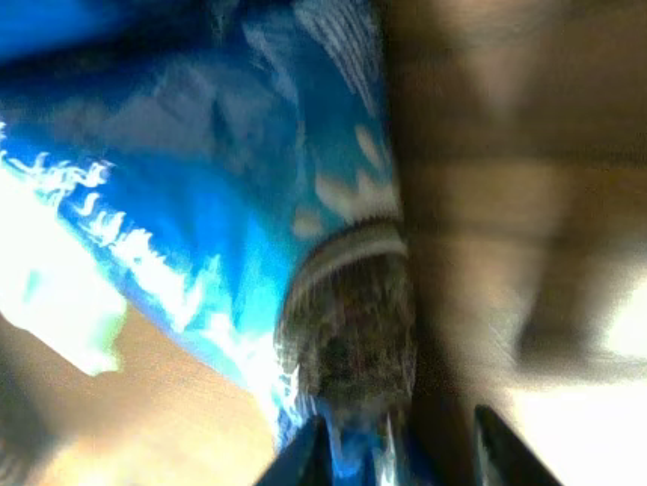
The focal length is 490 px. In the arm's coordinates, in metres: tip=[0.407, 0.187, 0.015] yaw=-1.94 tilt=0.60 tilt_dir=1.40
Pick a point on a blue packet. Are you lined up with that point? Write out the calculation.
Blue packet: at (196, 150)
Spot straight below the gripper: (449, 374)
Offset right in the image ~ -0.040 m
Offset up in the image ~ 0.052 m
Image right, in the arm's axes = (cos(yaw), sin(yaw)) = (cos(-1.94), sin(-1.94)) = (-0.361, -0.933)
Image up, in the arm's axes = (-sin(yaw), cos(yaw)) = (0.933, -0.361)
Move = offset right * image right + offset up * image up = -0.040 * (-0.361, -0.933) + 0.052 * (0.933, -0.361) = (0.063, 0.019) m
Target = tip + move = (0.407, 0.187) + (0.063, 0.019) = (0.470, 0.206) m
Length of the move = sqrt(0.063**2 + 0.019**2) = 0.066 m
Lined up (within 0.02 m)? 0.066 >= 0.02, so no
